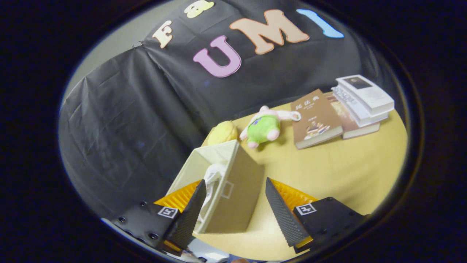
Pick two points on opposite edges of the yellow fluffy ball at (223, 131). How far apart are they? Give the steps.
True size ≈ 13.8 cm
Edge pixels: (209, 135), (236, 128)
Apparent size = √((236 - 209)² + (135 - 128)²) = 28 px
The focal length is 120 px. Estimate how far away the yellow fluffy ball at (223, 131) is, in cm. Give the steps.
Distance = focal length × true size / apparent size = 120 × 13.8 / 28 = 59.1 cm
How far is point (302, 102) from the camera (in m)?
0.46
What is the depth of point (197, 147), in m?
0.98
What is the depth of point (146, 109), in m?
0.68
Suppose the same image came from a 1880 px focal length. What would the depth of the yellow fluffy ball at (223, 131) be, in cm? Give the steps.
Distance = focal length × true size / apparent size = 1880 × 13.8 / 28 = 926.6 cm
